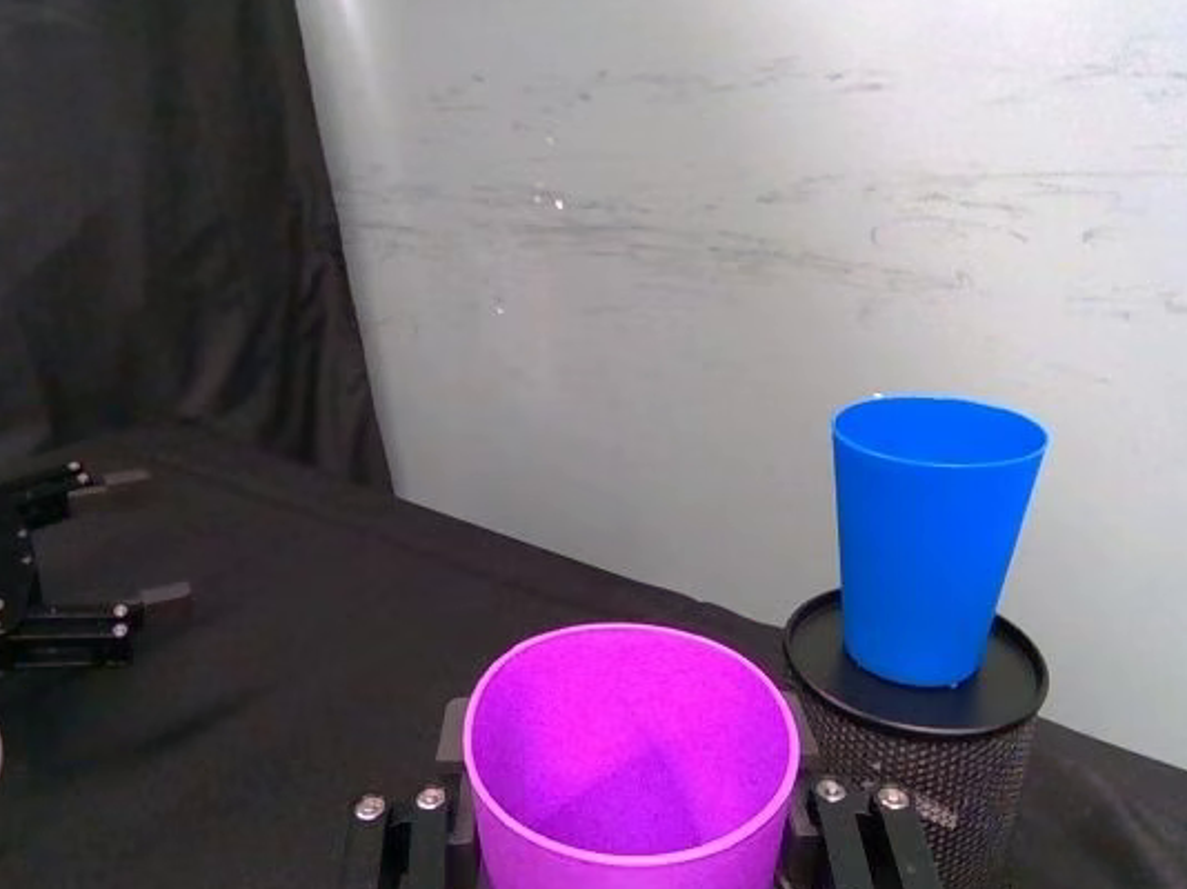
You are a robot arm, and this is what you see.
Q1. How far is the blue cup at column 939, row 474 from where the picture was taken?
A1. Approximately 25.0 cm

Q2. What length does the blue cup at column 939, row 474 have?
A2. Approximately 9.8 cm

